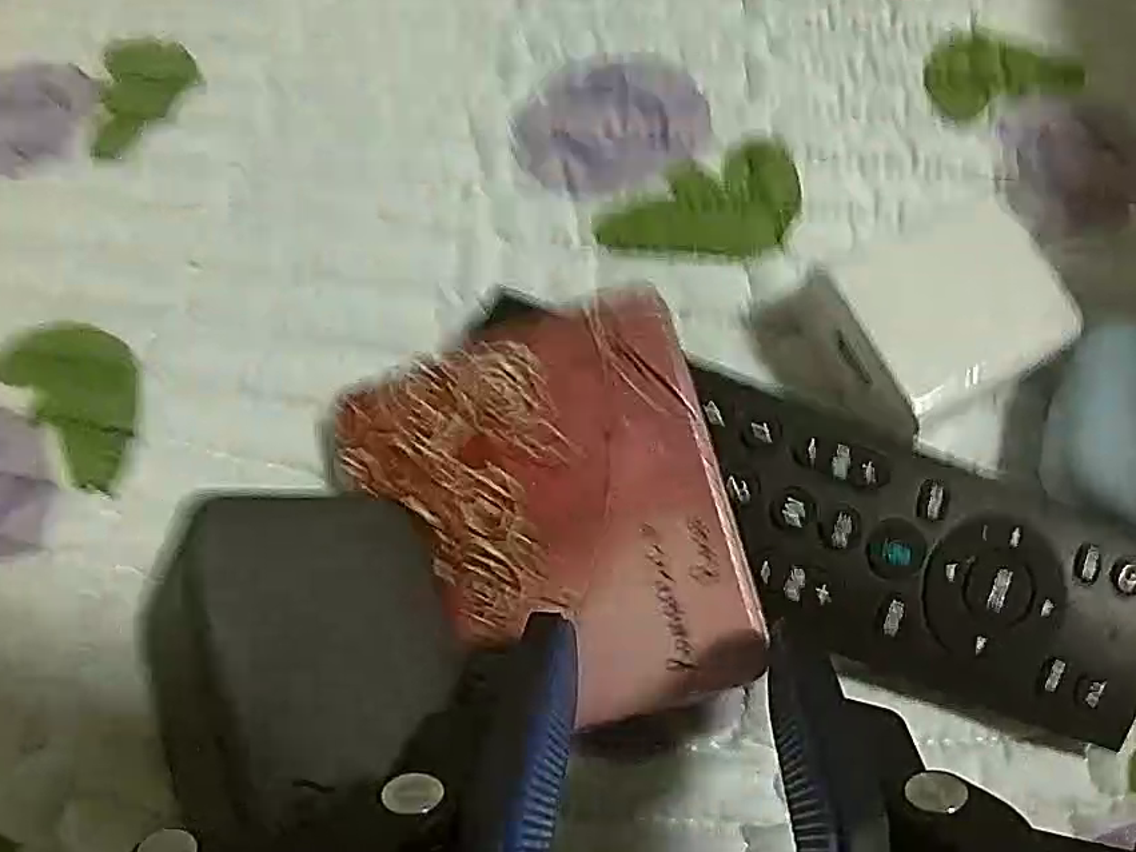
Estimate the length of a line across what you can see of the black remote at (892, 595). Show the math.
True size ≈ 4.2 cm
Opposite edges: (859, 673), (949, 462)
Size in the image = √((949 - 859)² + (673 - 462)²) = 229 px
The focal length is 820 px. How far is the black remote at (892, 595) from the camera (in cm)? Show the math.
Distance = focal length × true size / size in the image = 820 × 4.2 / 229 = 15.0 cm
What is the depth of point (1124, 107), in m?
0.19
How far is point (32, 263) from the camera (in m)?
0.14
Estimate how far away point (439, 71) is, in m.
0.19
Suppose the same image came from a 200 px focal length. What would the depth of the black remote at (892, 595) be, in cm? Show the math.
Distance = focal length × true size / size in the image = 200 × 4.2 / 229 = 3.7 cm
